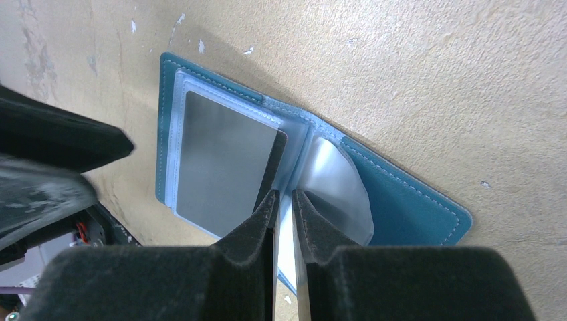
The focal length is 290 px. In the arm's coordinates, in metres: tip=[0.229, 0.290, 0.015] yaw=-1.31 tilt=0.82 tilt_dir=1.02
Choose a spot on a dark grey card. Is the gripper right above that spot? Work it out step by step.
Dark grey card: pixel (221, 161)
Where the gripper would land: (294, 189)
Gap right in the picture ≈ -0.036 m
Gap up in the picture ≈ 0.014 m
Picture right, in the arm's axes = (cos(yaw), sin(yaw)) = (cos(-1.31), sin(-1.31)) = (0.258, -0.966)
Picture up, in the arm's axes = (-sin(yaw), cos(yaw)) = (0.966, 0.258)
Move = gap right * picture right + gap up * picture up = -0.036 * (0.258, -0.966) + 0.014 * (0.966, 0.258) = (0.004, 0.038) m
Goal = tip + move = (0.229, 0.290) + (0.004, 0.038) = (0.233, 0.328) m
Distance to move = sqrt(0.004^2 + 0.038^2) = 0.038 m
Lined up (within 0.02 m)? 0.038 >= 0.02, so no
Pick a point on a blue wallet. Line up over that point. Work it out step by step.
Blue wallet: pixel (401, 201)
Where the gripper would land: (294, 189)
Gap right in the picture ≈ 0.056 m
Gap up in the picture ≈ 0.011 m (measured parallel to the ground, though from here the point appears below the landing spot)
Picture right, in the arm's axes = (cos(yaw), sin(yaw)) = (cos(-1.31), sin(-1.31)) = (0.258, -0.966)
Picture up, in the arm's axes = (-sin(yaw), cos(yaw)) = (0.966, 0.258)
Move = gap right * picture right + gap up * picture up = 0.056 * (0.258, -0.966) + 0.011 * (0.966, 0.258) = (0.025, -0.051) m
Goal = tip + move = (0.229, 0.290) + (0.025, -0.051) = (0.254, 0.239) m
Distance to move = sqrt(0.025^2 + (-0.051)^2) = 0.057 m
Lined up before moving (within 0.02 m)? 0.057 >= 0.02, so no
